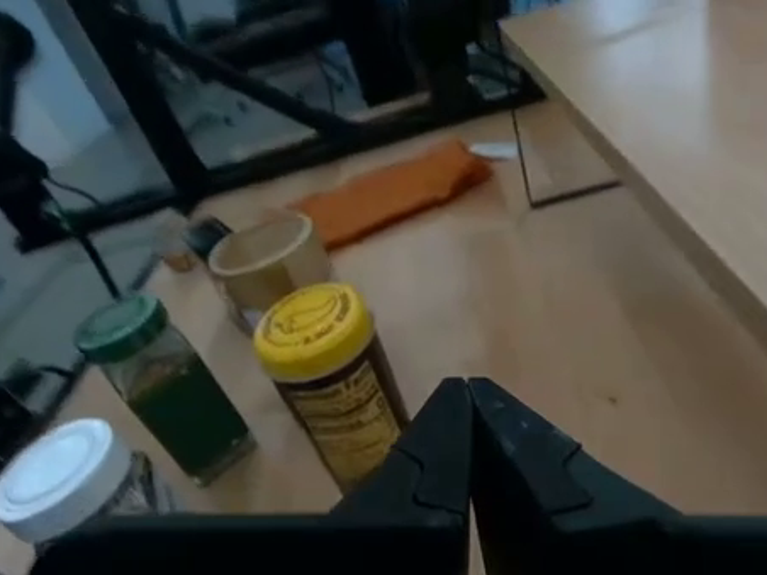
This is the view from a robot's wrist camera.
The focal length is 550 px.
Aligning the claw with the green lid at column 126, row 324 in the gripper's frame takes 15.2 centimeters to the left and 4.6 centimeters down.
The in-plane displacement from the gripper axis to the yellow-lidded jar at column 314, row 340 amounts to 5.0 centimeters to the left and 3.0 centimeters down.
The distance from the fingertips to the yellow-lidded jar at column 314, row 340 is 11.5 centimeters.
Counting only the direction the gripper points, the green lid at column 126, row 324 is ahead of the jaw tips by 15.1 centimeters.
